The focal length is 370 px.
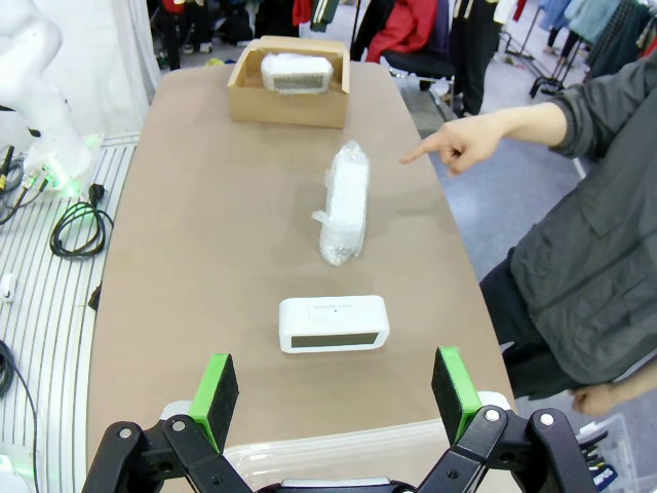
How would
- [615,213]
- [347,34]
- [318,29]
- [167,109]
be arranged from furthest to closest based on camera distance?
[347,34], [318,29], [167,109], [615,213]

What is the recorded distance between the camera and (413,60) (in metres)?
1.99

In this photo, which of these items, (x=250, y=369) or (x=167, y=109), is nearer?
(x=250, y=369)

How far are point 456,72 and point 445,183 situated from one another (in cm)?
89.7

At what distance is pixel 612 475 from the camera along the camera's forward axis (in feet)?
3.58

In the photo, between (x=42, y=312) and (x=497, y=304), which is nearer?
(x=42, y=312)

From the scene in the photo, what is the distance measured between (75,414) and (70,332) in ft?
0.54

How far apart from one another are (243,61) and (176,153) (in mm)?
257

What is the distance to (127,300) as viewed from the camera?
502 mm

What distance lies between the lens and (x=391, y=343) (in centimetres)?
50.7

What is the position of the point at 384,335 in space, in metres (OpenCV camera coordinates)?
(0.069, 0.100, 0.456)

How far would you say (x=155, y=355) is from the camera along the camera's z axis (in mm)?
463

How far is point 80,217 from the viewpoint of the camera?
0.73 m

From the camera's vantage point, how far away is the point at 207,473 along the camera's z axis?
0.07 meters

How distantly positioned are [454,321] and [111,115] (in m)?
1.98

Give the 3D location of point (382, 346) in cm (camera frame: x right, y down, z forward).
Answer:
(7.3, 12.7, 50.3)

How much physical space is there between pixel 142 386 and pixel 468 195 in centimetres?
195.1

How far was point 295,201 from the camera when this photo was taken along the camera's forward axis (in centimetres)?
63.2

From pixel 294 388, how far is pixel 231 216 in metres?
0.30

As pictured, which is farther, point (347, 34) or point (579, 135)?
point (347, 34)

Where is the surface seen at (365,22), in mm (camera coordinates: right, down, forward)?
(236, -1498, 2089)

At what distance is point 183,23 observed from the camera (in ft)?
7.53

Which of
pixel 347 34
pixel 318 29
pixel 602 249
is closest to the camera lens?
pixel 602 249
